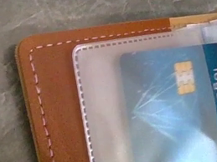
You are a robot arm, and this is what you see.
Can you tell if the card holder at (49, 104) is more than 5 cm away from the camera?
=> yep
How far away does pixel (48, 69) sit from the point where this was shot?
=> 9.2 cm
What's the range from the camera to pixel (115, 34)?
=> 10.6 cm
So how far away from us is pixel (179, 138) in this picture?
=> 11.4 cm
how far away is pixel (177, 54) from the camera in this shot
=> 11.8 cm
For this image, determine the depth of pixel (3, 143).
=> 8.7 cm
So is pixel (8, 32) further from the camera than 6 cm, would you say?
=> yep
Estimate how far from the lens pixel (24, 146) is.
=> 9.1 cm
